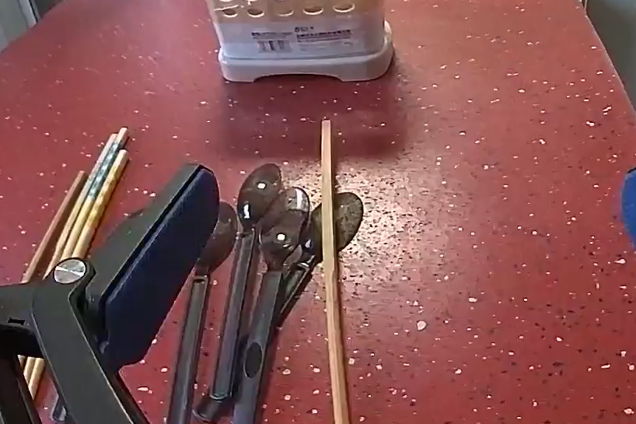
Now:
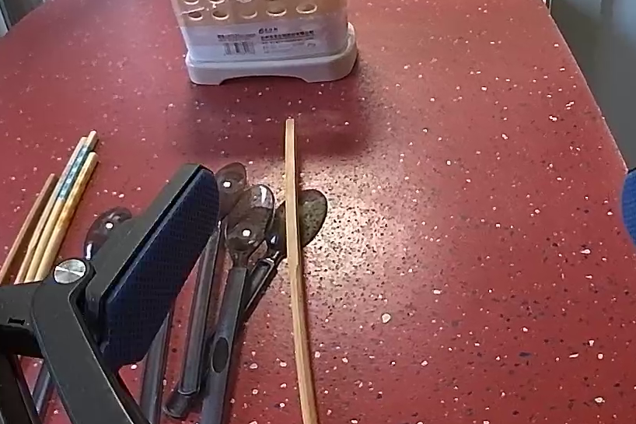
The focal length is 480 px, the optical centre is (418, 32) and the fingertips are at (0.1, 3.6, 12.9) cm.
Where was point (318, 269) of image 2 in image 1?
[354, 274]
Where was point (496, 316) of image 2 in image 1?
[531, 325]
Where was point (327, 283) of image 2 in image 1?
[363, 289]
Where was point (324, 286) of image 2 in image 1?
[360, 292]
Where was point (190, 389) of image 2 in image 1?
[221, 394]
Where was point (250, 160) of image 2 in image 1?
[285, 161]
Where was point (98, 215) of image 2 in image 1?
[128, 215]
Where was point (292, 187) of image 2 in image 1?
[328, 189]
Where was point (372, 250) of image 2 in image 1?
[408, 255]
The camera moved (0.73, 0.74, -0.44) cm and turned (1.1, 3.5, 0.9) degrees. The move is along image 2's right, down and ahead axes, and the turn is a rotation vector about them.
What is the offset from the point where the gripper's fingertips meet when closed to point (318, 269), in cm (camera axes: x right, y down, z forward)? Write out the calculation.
Match in image 1: (354, 274)
Lens distortion: large, but it mostly cancels out here
With the camera's turn undone = (354, 274) rotated by (-1.1, -3.5, -0.9) degrees = (327, 289)
Parallax in y = 289 - 269 = 20 px
Pixels from centre = 289 - 32 = 257 px
Depth = (focal length * move down - pixels from centre * move ahead) / parallax = (480 * 0.74 - 257 * (-0.44)) / 20 = (355.2 - (-113.08)) / 20 = 468.28 / 20 = 23.4 cm
Right of the camera ~ -5.4 cm
Down from the camera ~ 12.9 cm
Offset = (right, down, depth) - fingertips = (-5.4, 12.9, 23.4) - (0.1, 3.6, 12.9) = (-5.5, 9.3, 10.5) cm
Between the fingers? no
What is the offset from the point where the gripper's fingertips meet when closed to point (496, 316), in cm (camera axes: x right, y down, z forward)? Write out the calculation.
Match in image 1: (531, 325)
Lens distortion: too large to triangulate
Estimated depth ~ 20.4 cm
Right of the camera ~ 3.8 cm
Down from the camera ~ 14.0 cm
Offset = (right, down, depth) - fingertips = (3.8, 14.0, 20.4) - (0.1, 3.6, 12.9) = (3.7, 10.4, 7.5) cm
Between the fingers? no
